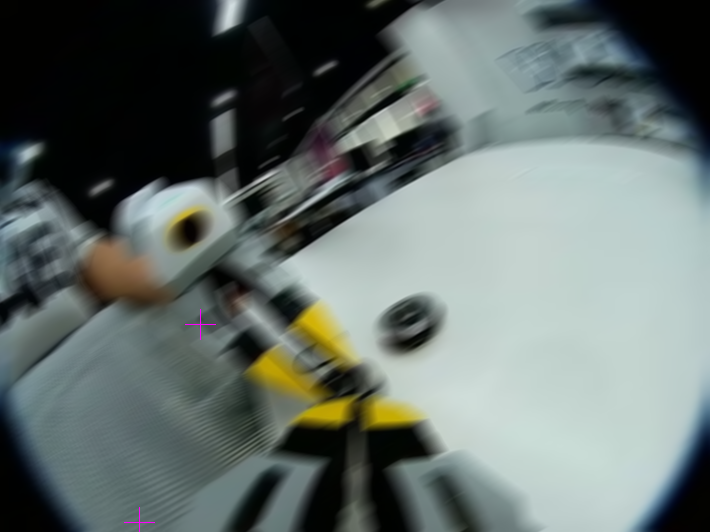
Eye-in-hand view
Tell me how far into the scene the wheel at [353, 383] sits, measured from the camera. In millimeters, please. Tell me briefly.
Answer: The camera depth at the wheel at [353, 383] is 134mm.
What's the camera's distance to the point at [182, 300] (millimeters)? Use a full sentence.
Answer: Along the camera's viewing axis, the point at [182, 300] is 123mm out.
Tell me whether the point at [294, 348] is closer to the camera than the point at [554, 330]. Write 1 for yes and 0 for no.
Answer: 0
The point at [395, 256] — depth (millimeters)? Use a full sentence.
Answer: Seen from the camera, the point at [395, 256] lies at a depth of 310mm.
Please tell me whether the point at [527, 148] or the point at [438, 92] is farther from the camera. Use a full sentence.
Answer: Checking the point at [527, 148] against the point at [438, 92], the farther from the camera turns out to be the point at [438, 92].
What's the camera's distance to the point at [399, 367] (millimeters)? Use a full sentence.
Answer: The camera sees the point at [399, 367] at a depth of 152mm.
